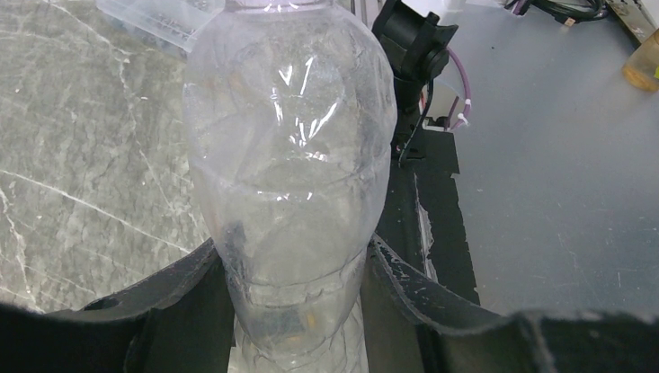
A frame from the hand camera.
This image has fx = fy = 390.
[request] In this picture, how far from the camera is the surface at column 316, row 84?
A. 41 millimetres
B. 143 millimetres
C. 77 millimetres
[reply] C. 77 millimetres
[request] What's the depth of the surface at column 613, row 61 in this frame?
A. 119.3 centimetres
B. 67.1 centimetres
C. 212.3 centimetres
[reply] B. 67.1 centimetres
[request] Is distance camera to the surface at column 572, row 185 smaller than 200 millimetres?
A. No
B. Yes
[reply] A. No
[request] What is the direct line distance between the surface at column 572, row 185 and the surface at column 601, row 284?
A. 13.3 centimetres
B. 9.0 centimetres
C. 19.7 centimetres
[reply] A. 13.3 centimetres
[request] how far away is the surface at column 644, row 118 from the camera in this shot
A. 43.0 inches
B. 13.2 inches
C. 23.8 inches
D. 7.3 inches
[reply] C. 23.8 inches
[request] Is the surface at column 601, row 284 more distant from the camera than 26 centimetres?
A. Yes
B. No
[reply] A. Yes
